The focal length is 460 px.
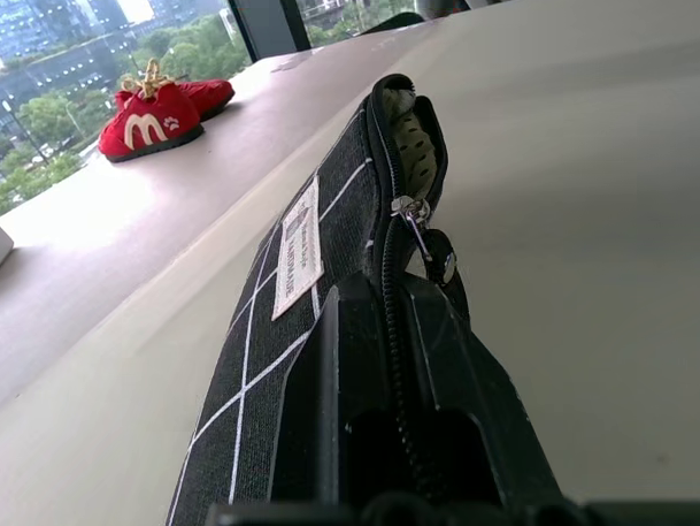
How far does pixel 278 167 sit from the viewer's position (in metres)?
0.370

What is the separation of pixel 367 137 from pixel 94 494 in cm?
16.4

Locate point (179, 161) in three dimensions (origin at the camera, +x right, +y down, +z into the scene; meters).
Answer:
(-0.181, -0.107, 0.479)

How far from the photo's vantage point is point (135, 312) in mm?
262

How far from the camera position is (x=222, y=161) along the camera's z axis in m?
0.435

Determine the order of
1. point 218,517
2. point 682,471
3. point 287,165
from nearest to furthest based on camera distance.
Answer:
point 218,517 < point 682,471 < point 287,165

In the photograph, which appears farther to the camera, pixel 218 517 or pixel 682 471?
pixel 682 471

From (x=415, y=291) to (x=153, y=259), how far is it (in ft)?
0.898

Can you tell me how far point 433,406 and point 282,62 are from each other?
785 mm

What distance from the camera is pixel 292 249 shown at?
164 millimetres

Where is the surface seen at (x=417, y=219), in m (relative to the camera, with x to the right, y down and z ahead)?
(0.016, -0.010, 0.108)

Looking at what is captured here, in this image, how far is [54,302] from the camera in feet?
0.998

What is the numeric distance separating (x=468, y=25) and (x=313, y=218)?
51.9 centimetres

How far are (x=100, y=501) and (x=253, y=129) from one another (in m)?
0.401

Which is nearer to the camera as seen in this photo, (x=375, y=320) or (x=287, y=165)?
(x=375, y=320)

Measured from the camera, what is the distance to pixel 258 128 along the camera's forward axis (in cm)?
48.9

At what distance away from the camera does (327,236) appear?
141mm

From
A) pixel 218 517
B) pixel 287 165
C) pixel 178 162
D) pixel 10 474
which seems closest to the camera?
pixel 218 517

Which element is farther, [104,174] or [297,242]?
[104,174]

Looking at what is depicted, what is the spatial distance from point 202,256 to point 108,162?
37.2cm

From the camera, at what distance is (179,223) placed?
346mm

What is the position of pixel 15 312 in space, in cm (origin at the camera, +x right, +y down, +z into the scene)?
(-23.6, 3.5, 31.1)

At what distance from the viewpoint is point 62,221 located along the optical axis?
1.444 ft
